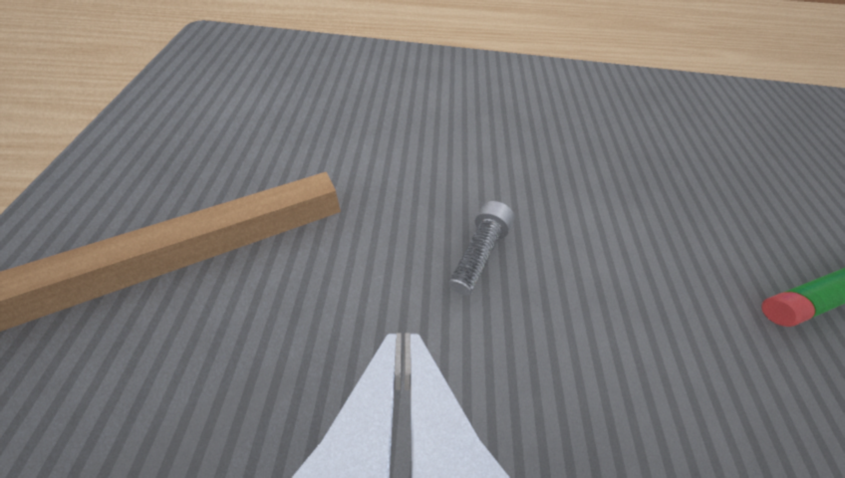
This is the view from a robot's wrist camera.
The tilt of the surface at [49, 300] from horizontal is 90 degrees.
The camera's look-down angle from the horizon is 57 degrees.
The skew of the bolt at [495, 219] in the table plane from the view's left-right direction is 62 degrees.
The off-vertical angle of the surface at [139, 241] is 90 degrees.
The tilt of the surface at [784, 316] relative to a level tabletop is 90 degrees.
